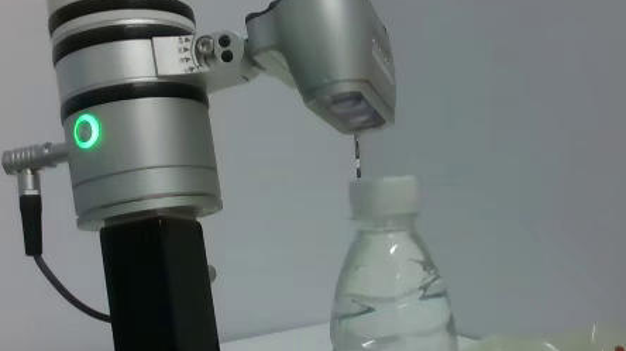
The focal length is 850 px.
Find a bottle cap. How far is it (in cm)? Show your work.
Pixel: (389, 196)
Edges: (350, 200), (417, 195)
Size in pixels = √((417 − 350)² + (200 − 195)²) = 67 px
Real size ≈ 3.1 cm
Distance from the camera = focal length × real size ÷ size in pixels = 850 × 3.1 ÷ 67 = 39.3 cm
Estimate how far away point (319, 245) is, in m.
0.951
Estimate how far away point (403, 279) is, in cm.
38.8
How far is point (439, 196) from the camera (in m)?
0.862
